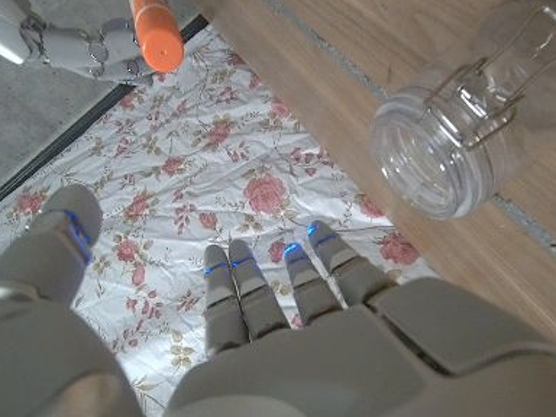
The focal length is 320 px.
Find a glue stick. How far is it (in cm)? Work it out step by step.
Position in the image: (152, 26)
Edges: (135, 31), (174, 19)
Size in the image = sqrt((174 - 135)**2 + (31 - 19)**2) = 41 px
Actual size ~ 2.4 cm
Distance = focal length * actual size / size in the image = 320 * 2.4 / 41 = 18.7 cm
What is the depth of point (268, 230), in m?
0.64
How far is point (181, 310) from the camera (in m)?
0.63
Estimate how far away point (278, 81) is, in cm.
62.1
